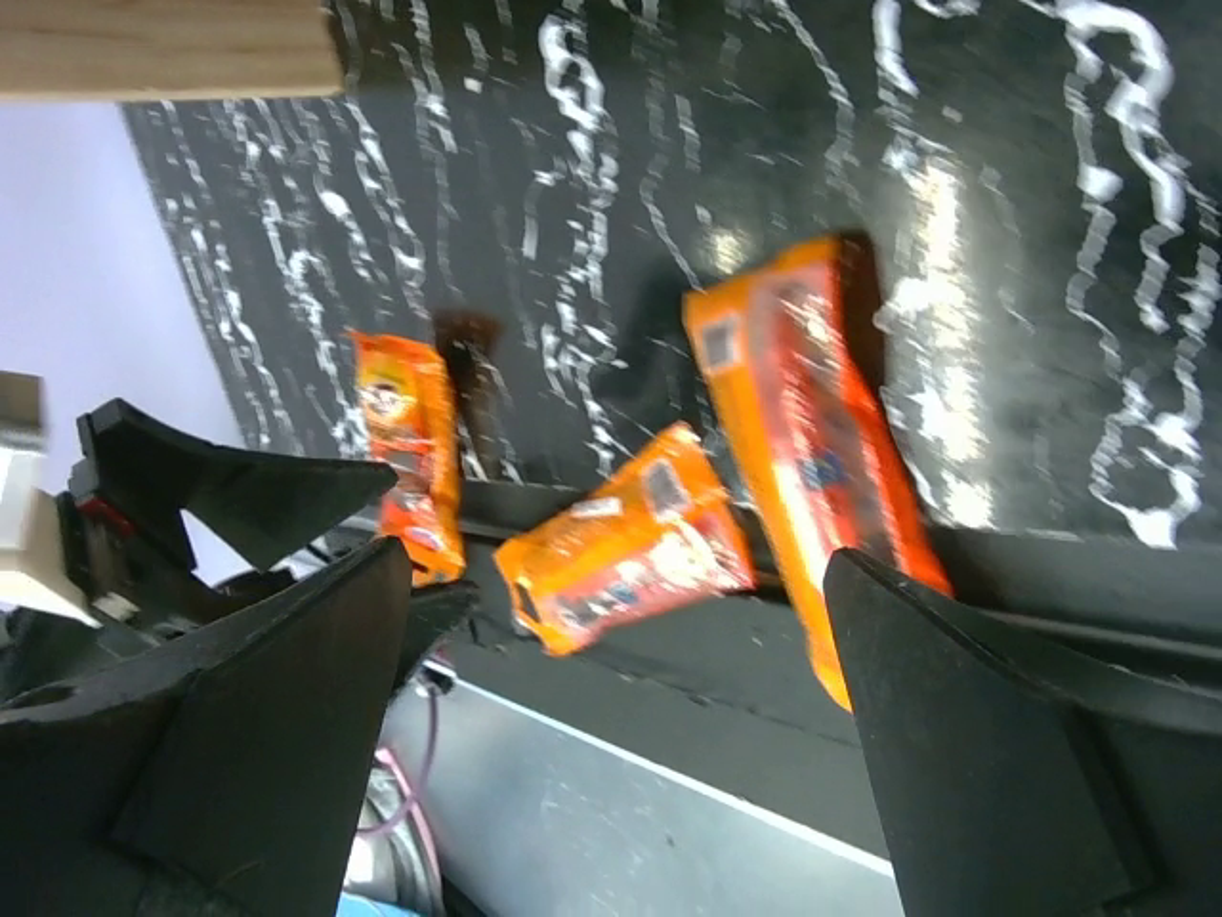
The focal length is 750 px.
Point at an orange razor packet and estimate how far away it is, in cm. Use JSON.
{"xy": [799, 415], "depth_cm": 24.9}
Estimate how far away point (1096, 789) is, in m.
0.065
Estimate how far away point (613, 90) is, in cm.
28.3
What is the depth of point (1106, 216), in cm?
19.2
